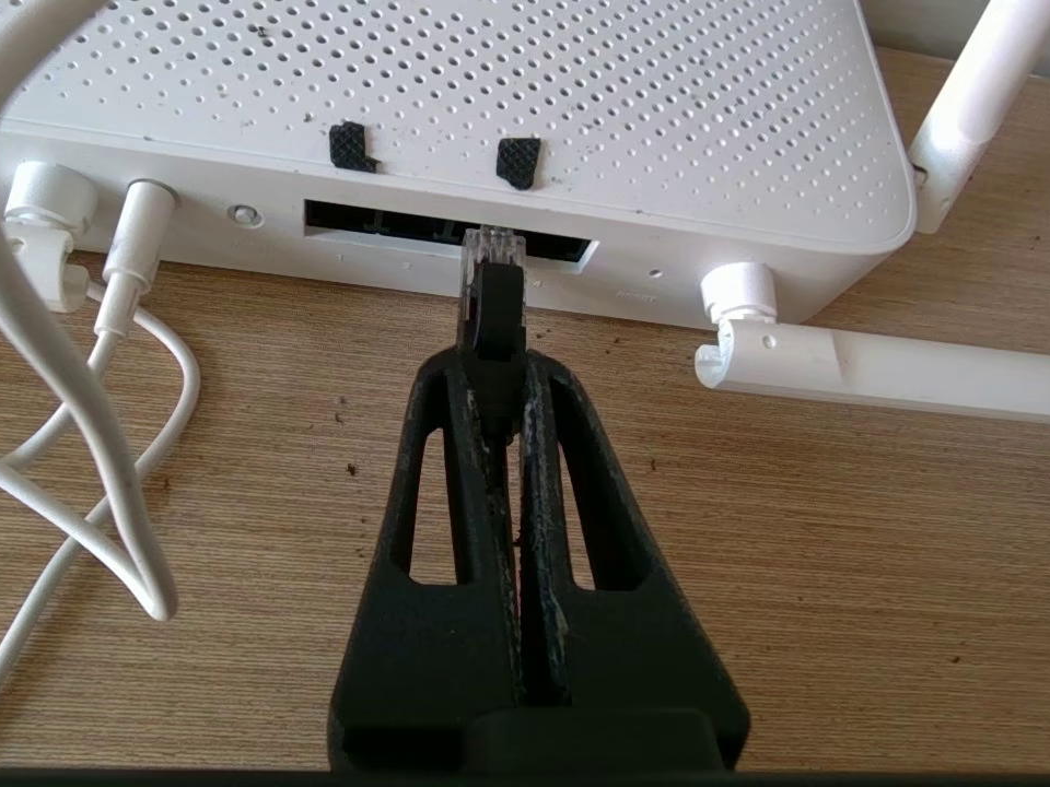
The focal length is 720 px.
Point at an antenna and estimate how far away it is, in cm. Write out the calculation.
Pixel: (983, 100)
Endpoints: (943, 86), (1002, 120)
Apparent size = sqrt((1002 - 943)**2 + (120 - 86)**2) = 68 px
Actual size ~ 1.3 cm
Depth = focal length * actual size / apparent size = 720 * 1.3 / 68 = 13.8 cm
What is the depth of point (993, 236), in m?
0.189
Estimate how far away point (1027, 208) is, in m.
0.195
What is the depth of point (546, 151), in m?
0.131
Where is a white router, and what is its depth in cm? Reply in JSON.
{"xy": [663, 132], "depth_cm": 13.6}
